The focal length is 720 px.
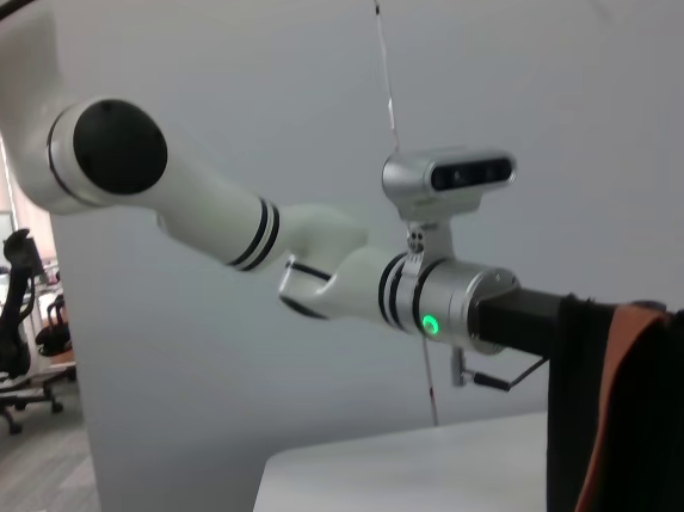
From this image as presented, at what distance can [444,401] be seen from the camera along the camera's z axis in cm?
81.2

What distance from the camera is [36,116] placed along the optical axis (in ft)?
1.379

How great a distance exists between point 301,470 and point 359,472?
65mm

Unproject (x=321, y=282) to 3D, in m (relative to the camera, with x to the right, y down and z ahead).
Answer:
(-0.016, 0.020, 0.557)

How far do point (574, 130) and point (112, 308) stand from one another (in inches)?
21.28

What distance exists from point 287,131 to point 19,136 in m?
0.385

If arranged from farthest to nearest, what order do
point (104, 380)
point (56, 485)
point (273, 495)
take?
point (56, 485) > point (104, 380) > point (273, 495)

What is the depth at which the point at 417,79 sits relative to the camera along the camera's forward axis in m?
0.774

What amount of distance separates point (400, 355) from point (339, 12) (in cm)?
37.7

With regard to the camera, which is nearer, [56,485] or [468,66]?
[468,66]

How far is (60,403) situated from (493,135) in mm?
3051

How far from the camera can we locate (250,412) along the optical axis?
2.676ft

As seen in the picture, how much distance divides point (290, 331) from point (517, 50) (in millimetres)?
390

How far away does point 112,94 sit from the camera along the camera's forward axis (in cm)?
77.8

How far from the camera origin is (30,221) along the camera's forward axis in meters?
4.193

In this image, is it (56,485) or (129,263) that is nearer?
(129,263)

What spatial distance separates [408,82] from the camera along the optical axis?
30.50 inches

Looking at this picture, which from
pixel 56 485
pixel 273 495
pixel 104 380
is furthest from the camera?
pixel 56 485

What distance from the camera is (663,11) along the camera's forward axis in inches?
30.22

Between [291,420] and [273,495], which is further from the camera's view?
[291,420]

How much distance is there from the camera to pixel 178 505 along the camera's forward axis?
2.712ft

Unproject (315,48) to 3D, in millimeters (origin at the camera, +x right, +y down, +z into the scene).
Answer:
(-28, -222, 772)

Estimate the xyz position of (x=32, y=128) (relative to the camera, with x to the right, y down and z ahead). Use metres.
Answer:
(-0.179, -0.074, 0.421)
